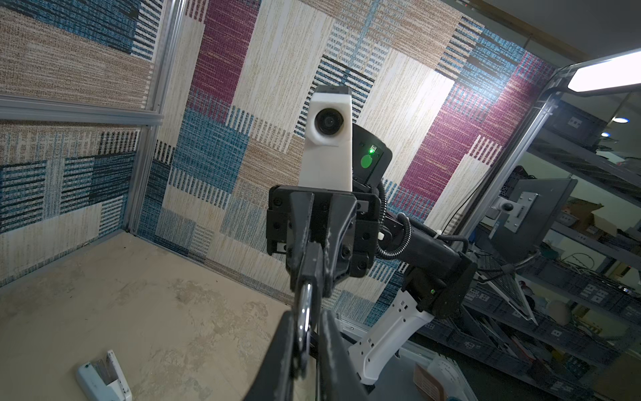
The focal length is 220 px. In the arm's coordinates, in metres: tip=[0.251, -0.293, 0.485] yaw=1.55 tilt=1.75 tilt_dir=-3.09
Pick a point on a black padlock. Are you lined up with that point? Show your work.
Black padlock: pixel (314, 264)
Spot straight below the gripper: (305, 323)
Offset right in the image ≈ 0.000 m
Offset up in the image ≈ 0.022 m
Image right, in the arm's axes = (cos(yaw), sin(yaw)) = (cos(1.55), sin(1.55)) = (0.021, 1.000)
Image up, in the arm's axes = (-sin(yaw), cos(yaw)) = (-1.000, 0.021)
Move = offset right * image right + offset up * image up = 0.000 * (0.021, 1.000) + 0.022 * (-1.000, 0.021) = (-0.022, 0.000) m
Goal = tip + move = (0.251, -0.293) + (-0.022, 0.000) = (0.229, -0.293) m
Length of the move = sqrt((-0.022)^2 + 0.000^2) = 0.022 m
Lined up (within 0.02 m)? 0.022 >= 0.02, so no
